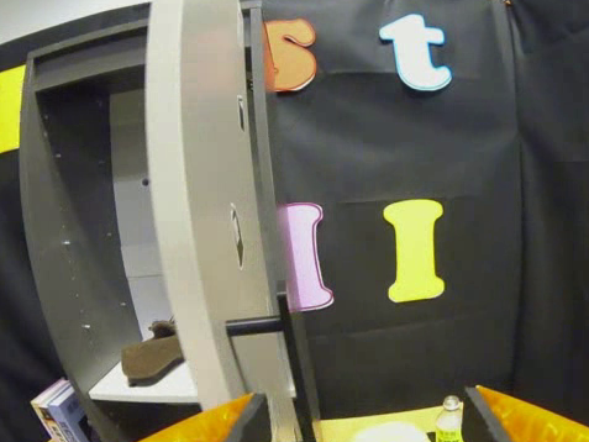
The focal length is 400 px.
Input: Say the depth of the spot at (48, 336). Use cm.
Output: ~89.4 centimetres
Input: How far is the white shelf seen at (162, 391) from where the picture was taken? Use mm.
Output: ~553 millimetres
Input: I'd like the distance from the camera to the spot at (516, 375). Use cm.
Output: ~95.5 centimetres
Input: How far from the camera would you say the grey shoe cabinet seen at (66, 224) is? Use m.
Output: ~0.596 metres
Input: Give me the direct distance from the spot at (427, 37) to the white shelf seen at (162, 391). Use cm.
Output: ~105.2 centimetres
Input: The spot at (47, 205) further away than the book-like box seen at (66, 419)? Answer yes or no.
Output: No
